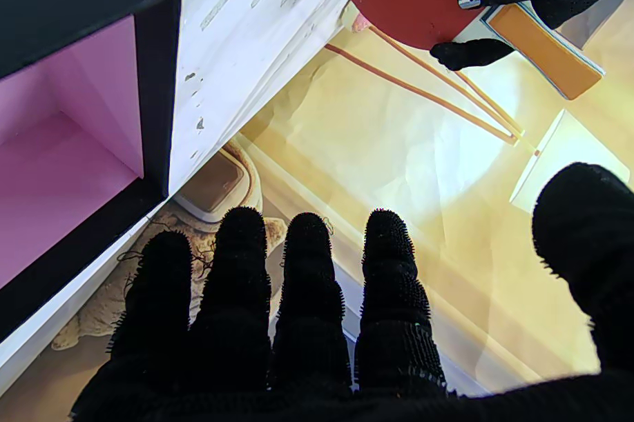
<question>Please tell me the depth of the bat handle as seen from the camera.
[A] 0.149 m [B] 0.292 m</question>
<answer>[B] 0.292 m</answer>
